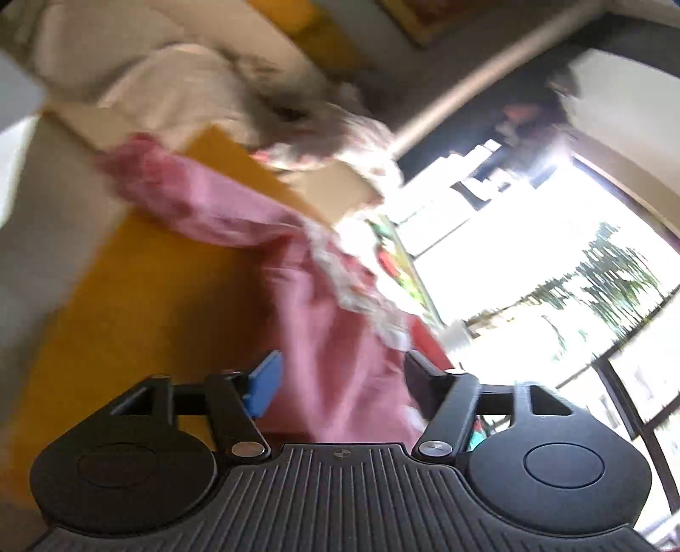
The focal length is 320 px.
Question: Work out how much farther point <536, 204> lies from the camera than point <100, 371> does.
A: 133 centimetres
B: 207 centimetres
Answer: B

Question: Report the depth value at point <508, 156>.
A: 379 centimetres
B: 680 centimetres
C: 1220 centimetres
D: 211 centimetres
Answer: D

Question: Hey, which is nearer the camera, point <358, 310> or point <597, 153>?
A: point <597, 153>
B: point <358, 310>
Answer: B

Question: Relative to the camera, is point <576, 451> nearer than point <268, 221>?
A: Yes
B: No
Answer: A

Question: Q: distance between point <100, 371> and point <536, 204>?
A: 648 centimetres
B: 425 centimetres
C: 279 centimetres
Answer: C

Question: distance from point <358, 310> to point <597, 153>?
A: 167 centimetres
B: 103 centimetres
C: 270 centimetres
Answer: C

